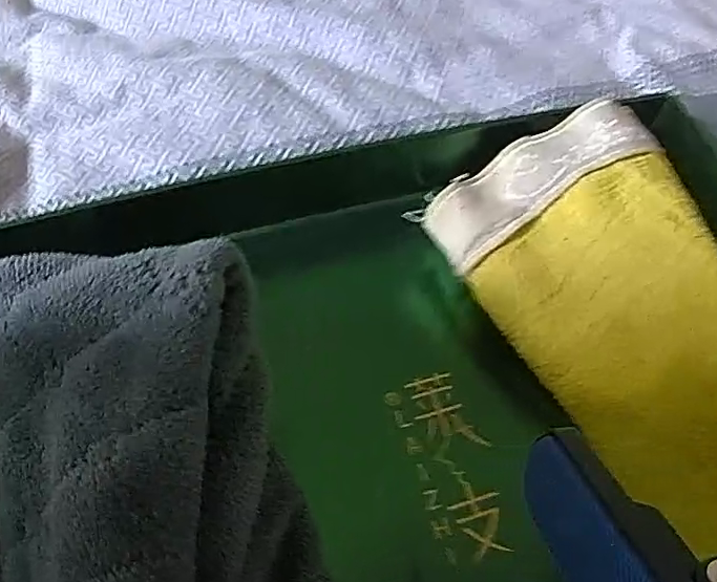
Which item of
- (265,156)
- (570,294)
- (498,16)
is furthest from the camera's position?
(498,16)

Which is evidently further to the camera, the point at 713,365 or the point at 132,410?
the point at 713,365

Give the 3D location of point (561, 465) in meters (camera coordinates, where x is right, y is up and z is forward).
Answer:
(0.035, -0.029, 0.104)

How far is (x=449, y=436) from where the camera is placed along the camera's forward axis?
7.96 inches

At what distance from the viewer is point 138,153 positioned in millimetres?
255

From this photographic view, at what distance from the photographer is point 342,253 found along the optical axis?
0.235 m

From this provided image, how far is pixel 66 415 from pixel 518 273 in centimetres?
14.1

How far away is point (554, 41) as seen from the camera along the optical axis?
0.319 metres

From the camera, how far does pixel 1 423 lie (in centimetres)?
14.1

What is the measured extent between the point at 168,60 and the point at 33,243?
0.127 meters

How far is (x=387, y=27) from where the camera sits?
30.8cm

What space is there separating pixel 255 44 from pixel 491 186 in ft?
0.485

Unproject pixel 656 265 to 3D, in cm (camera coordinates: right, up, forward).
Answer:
(9.7, 0.7, 19.3)

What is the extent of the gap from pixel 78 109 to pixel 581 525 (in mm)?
267

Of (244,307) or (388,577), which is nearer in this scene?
(244,307)

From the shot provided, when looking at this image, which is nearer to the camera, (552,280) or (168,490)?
(168,490)

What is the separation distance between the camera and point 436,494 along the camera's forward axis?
7.56 inches

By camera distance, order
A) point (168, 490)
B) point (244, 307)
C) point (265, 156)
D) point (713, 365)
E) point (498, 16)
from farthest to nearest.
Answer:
point (498, 16) > point (265, 156) > point (713, 365) > point (244, 307) > point (168, 490)

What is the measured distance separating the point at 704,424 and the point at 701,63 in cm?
24.2

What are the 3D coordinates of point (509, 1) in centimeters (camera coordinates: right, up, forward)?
(9.1, 16.2, 33.6)

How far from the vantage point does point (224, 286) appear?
0.478ft

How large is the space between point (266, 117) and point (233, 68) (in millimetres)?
37

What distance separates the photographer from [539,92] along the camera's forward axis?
29.5cm
